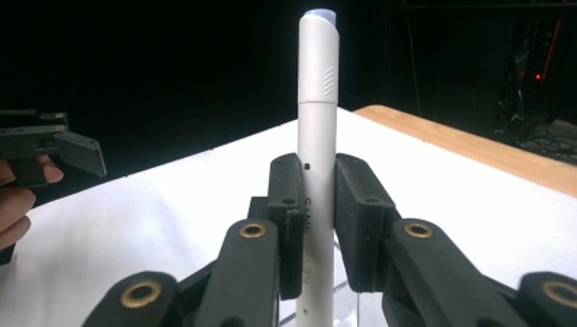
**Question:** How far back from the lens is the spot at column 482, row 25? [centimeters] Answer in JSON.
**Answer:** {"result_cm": 133.8}

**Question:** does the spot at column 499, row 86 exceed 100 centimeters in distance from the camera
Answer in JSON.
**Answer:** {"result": true}

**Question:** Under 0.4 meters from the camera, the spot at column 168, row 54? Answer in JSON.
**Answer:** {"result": false}

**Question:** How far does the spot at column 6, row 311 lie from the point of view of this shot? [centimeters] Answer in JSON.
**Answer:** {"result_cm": 25.8}

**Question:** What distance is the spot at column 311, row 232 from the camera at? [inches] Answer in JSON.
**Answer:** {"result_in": 3.8}

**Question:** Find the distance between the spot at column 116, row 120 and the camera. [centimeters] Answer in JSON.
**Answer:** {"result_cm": 75.3}

